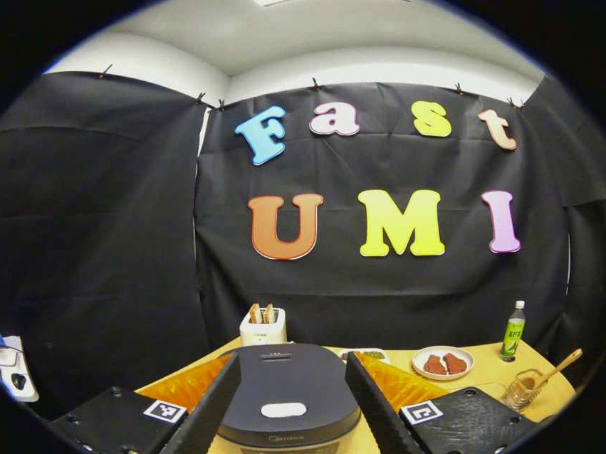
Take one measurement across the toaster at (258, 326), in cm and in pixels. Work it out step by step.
Real size: about 12.0 cm
Endpoints: (239, 328), (285, 325)
Size in pixels = sqrt((285 - 239)^2 + (328 - 325)^2) = 46 px
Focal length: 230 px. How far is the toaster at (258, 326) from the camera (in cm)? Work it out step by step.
Depth = focal length * real size / size in pixels = 230 * 12.0 / 46 = 60.0 cm
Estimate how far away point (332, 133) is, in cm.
86.7
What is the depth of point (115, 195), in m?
0.617
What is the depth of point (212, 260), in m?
0.960
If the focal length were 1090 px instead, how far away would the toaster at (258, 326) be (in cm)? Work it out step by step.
Depth = focal length * real size / size in pixels = 1090 * 12.0 / 46 = 284.3 cm
